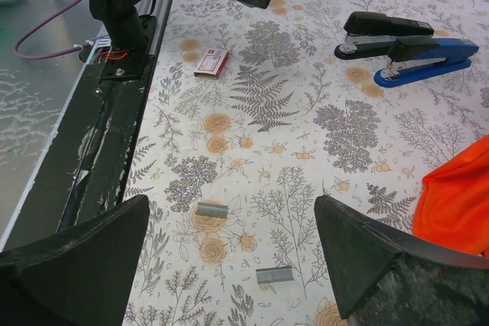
Is the stapler at 424,57 positioned to the left or right of the gripper in this frame? Reply in plain English. Answer: To line up with the stapler at 424,57, the gripper must shift right.
Depth reading at the stapler at 424,57? Reply in plain English. Answer: Relative to the camera, the stapler at 424,57 sits at a depth of 412 mm.
